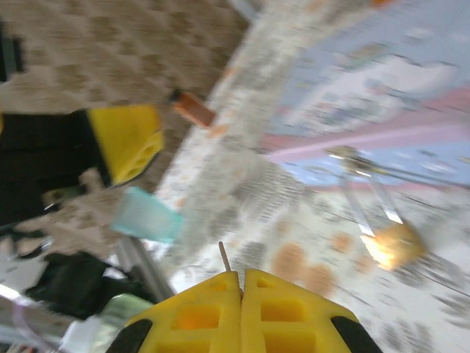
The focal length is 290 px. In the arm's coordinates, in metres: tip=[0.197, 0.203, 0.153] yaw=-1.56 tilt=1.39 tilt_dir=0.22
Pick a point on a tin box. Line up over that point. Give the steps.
Tin box: pixel (441, 67)
Spot straight below the gripper: below the image
Gap right in the image ≈ 0.098 m
Gap up in the image ≈ 0.111 m
Image right, in the arm's axes = (cos(yaw), sin(yaw)) = (cos(-1.56), sin(-1.56)) = (0.011, -1.000)
Image up, in the arm's axes = (-sin(yaw), cos(yaw)) = (1.000, 0.011)
Move = gap right × image right + gap up × image up = 0.098 × (0.011, -1.000) + 0.111 × (1.000, 0.011) = (0.112, -0.097) m
Target = tip + move = (0.197, 0.203) + (0.112, -0.097) = (0.309, 0.106) m
Length of the move = √(0.112² + (-0.097)²) = 0.148 m
Lined up to begin with (within 0.02 m)? 0.148 ≥ 0.02, so no
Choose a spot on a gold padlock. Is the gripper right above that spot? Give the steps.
Gold padlock: pixel (396, 243)
Spot straight below the gripper: below the image
Gap right in the image ≈ 0.019 m
Gap up in the image ≈ 0.064 m
Image right, in the arm's axes = (cos(yaw), sin(yaw)) = (cos(-1.56), sin(-1.56)) = (0.011, -1.000)
Image up, in the arm's axes = (-sin(yaw), cos(yaw)) = (1.000, 0.011)
Move = gap right × image right + gap up × image up = 0.019 × (0.011, -1.000) + 0.064 × (1.000, 0.011) = (0.064, -0.018) m
Target = tip + move = (0.197, 0.203) + (0.064, -0.018) = (0.261, 0.185) m
Length of the move = √(0.064² + (-0.018)²) = 0.066 m
Lined up (within 0.02 m)? 0.066 ≥ 0.02, so no
